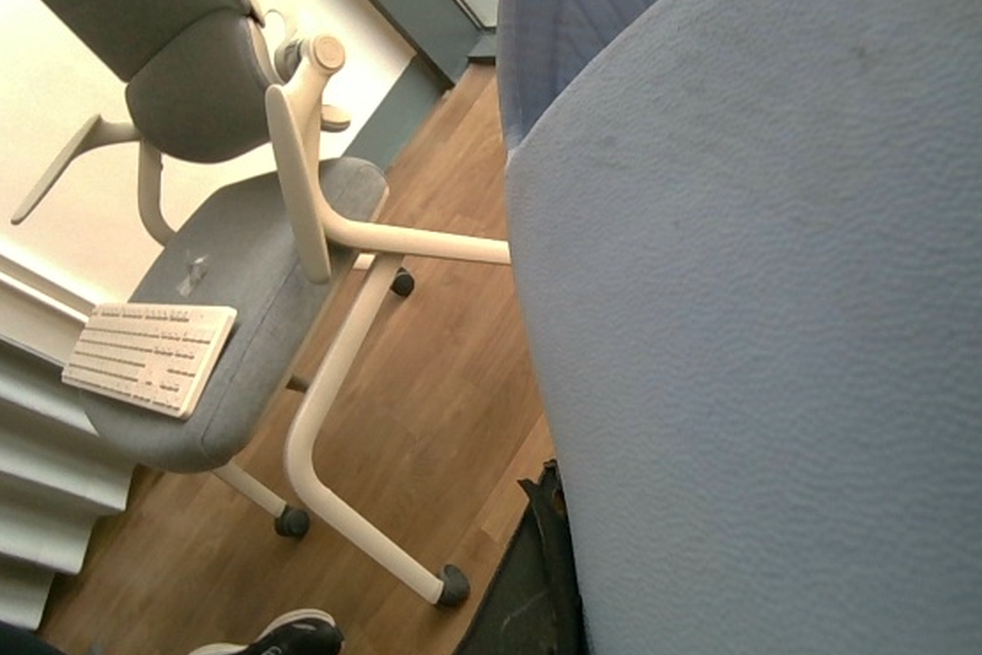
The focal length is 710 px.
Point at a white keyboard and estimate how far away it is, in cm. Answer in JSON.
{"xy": [145, 354], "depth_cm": 82.1}
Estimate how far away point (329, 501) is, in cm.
82.9
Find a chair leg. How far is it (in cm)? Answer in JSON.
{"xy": [444, 588], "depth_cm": 94.5}
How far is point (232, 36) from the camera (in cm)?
82.8
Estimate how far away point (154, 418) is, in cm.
79.5
